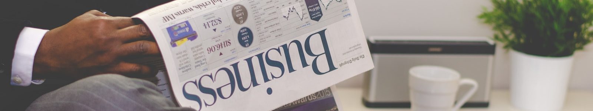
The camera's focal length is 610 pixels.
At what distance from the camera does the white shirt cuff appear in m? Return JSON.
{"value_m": 0.812}
